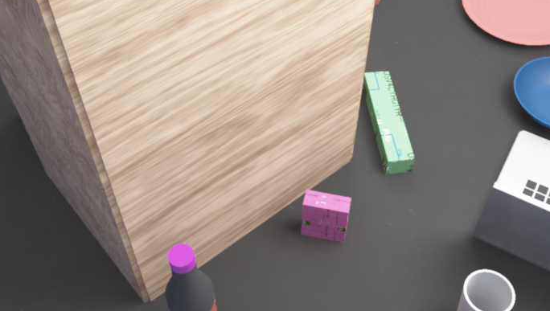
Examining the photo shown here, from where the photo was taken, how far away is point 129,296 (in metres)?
1.01

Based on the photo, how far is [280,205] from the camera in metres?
1.08

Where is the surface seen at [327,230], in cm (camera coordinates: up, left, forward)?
(-11.3, -8.0, 104.1)

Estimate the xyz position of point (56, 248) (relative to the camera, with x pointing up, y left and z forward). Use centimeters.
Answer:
(-14.2, 33.3, 105.5)

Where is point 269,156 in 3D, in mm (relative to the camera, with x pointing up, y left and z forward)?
(-1, 7, 958)

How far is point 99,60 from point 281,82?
0.28 m

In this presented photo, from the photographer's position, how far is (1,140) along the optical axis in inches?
46.50

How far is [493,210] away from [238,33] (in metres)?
0.44

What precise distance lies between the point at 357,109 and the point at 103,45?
1.673ft

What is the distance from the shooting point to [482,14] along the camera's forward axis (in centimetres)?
135.5

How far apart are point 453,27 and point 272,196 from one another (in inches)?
22.21

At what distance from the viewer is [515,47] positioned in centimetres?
131.3

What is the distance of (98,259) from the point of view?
104.3 centimetres

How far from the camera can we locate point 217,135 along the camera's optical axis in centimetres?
83.8

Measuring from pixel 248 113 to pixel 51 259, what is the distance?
417 millimetres

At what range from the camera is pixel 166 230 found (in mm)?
903

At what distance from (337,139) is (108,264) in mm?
396

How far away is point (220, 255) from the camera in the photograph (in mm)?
1047
